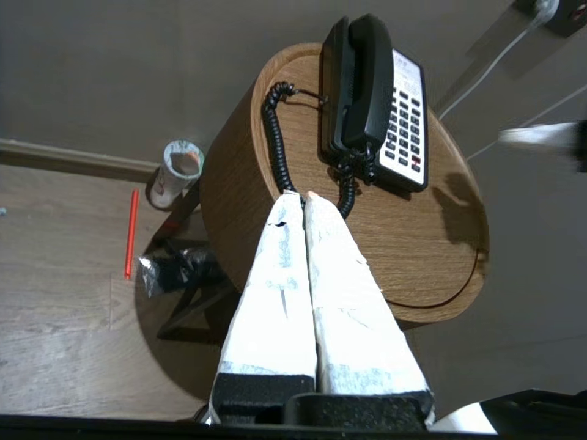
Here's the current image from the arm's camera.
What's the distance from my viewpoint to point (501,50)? 77.8cm
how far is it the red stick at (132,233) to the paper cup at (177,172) 19.0cm
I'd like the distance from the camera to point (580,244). 90.7cm
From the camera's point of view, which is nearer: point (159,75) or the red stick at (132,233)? point (159,75)
